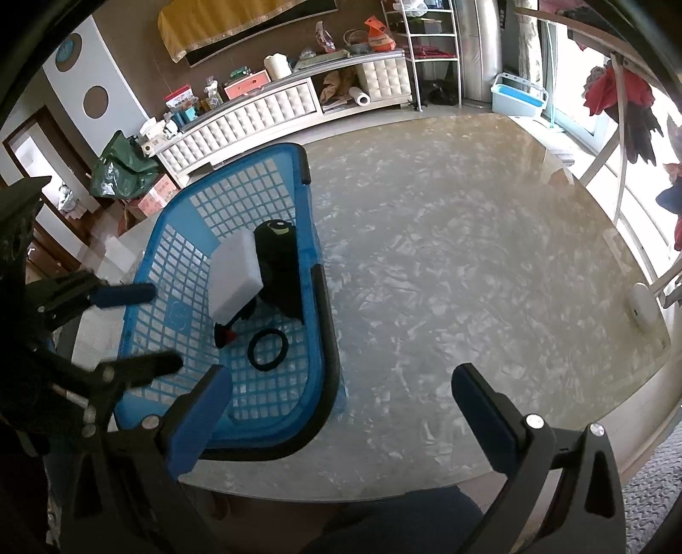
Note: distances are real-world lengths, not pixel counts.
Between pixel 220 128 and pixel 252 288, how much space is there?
1.565 metres

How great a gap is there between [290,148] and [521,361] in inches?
11.55

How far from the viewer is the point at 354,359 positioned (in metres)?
0.237

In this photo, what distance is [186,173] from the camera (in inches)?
55.64

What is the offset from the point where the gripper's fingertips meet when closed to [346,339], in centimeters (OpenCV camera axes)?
(0.2, 1.0, 11.9)

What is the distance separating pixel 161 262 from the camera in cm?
21.6

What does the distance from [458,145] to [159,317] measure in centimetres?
48.7

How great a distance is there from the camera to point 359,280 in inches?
10.94

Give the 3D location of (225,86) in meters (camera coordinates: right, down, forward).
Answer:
(-0.654, -1.138, 1.010)

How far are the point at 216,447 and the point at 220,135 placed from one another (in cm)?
169.3

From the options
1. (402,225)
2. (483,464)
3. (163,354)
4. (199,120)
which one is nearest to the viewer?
(163,354)

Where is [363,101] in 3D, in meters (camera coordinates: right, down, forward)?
(0.121, -1.116, 1.242)

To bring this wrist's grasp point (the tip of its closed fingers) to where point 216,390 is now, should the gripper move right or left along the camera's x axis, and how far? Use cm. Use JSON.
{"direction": "left", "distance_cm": 5.3}

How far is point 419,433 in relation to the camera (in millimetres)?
190

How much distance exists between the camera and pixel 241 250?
0.687ft

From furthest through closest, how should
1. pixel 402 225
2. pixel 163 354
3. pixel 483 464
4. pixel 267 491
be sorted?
pixel 402 225
pixel 267 491
pixel 483 464
pixel 163 354

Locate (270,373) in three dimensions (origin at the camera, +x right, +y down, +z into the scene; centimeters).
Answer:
(-7.3, 8.2, 24.6)

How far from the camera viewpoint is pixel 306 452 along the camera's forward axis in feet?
0.669

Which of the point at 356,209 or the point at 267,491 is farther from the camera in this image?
the point at 356,209

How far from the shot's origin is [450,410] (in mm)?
193

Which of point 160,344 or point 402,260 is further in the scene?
point 402,260

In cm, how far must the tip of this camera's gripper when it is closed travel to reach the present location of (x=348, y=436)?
11.6

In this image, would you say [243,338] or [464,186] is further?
[464,186]

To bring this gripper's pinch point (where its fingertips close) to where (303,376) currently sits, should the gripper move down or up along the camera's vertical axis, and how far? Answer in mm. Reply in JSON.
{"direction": "down", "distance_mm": 44}

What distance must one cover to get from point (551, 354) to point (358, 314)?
0.203 m

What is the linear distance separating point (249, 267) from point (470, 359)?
0.669 feet

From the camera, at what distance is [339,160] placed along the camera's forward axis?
0.411 meters
